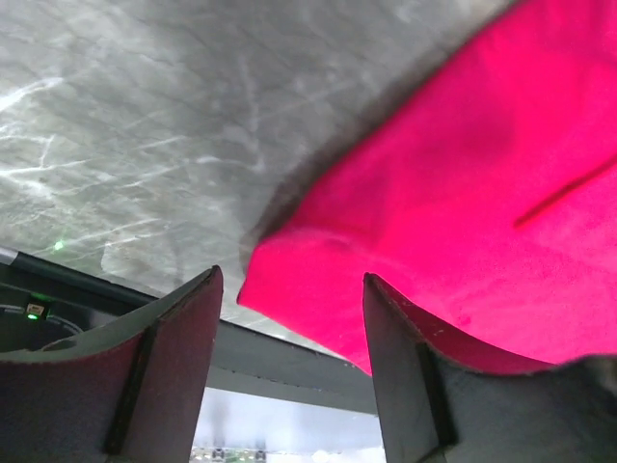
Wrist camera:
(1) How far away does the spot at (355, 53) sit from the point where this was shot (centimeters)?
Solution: 10.7 cm
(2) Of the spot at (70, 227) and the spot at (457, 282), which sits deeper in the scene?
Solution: The spot at (457, 282)
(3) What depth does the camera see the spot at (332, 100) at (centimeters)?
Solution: 11.9 cm
